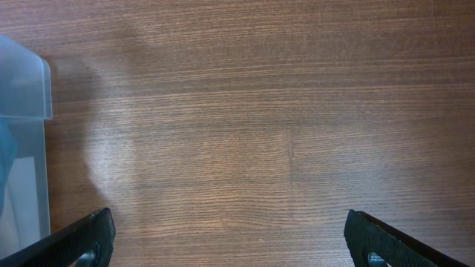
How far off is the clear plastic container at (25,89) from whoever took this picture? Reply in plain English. Its depth is about 9.0 inches.
